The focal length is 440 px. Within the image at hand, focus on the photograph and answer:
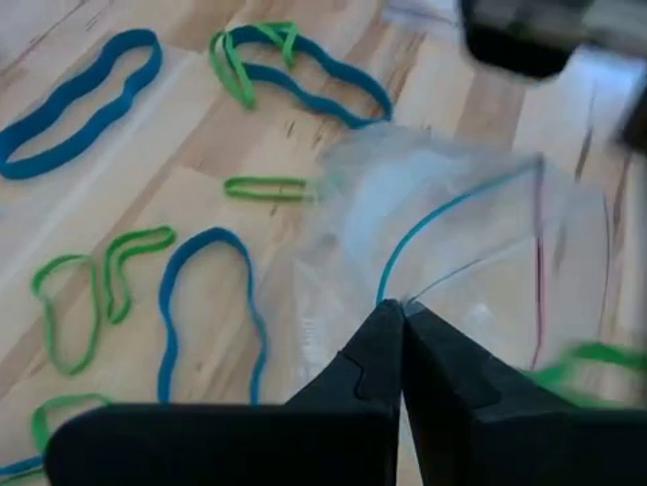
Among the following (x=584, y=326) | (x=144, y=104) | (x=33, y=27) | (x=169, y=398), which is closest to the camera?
(x=169, y=398)

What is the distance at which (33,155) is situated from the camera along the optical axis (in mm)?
314

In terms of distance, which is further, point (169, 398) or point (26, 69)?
point (26, 69)

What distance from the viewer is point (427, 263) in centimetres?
27.6

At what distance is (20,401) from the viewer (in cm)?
23.6

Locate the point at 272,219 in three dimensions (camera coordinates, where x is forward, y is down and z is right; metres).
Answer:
(0.293, -0.016, -0.033)

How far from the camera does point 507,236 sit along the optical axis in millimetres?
288

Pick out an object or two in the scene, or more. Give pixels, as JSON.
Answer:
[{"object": "clear zip bag", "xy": [479, 257]}]

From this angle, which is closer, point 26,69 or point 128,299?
point 128,299

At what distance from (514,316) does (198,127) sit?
0.845 ft

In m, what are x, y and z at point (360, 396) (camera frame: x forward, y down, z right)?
(0.061, 0.021, 0.005)

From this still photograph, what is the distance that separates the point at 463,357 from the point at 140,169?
29.2cm

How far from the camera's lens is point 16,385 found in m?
0.240

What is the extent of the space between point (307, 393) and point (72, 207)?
289 mm

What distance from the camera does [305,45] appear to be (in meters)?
0.370

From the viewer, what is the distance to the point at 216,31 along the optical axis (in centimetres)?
38.6

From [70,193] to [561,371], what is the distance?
1.084 ft

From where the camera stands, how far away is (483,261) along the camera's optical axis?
27.8 centimetres
